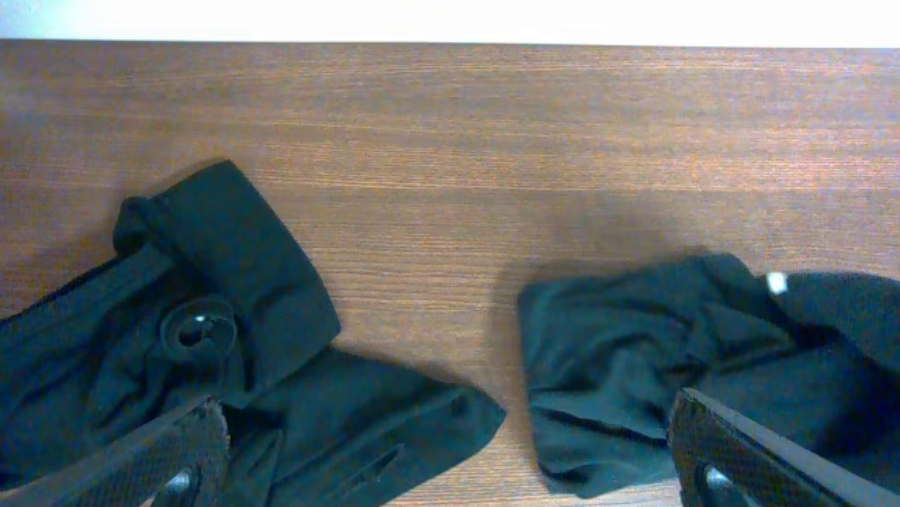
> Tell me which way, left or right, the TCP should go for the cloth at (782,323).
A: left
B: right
B
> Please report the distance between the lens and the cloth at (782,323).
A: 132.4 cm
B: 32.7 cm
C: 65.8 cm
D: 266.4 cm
B
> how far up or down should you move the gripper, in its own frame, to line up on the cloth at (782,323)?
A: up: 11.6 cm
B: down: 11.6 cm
B
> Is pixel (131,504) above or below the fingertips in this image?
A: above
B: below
B
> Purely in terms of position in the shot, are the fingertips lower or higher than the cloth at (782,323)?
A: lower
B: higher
A
